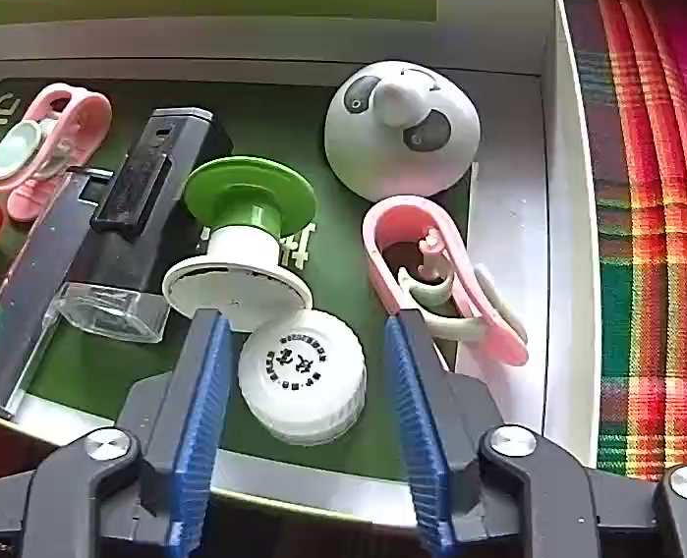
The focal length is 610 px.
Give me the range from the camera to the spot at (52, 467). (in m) The depth is 0.075 meters.
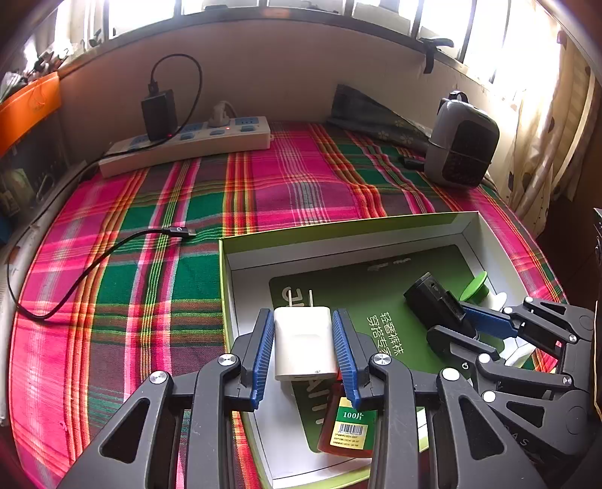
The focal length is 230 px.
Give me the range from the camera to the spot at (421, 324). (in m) The depth is 0.149 meters.
